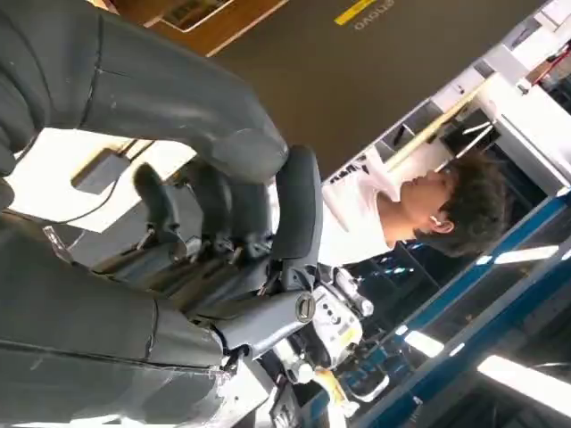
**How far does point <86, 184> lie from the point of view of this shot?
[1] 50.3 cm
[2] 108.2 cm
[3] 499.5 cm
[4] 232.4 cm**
[1]

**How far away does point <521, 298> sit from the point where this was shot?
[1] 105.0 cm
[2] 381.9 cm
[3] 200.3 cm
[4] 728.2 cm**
[2]

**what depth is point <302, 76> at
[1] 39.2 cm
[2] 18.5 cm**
[1]

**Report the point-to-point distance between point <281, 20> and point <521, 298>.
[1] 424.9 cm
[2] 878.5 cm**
[1]

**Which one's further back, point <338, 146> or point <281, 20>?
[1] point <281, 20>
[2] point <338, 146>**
[1]

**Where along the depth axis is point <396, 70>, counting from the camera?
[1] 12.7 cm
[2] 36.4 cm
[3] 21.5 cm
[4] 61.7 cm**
[2]

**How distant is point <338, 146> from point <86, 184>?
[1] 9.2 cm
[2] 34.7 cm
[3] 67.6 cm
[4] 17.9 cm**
[2]

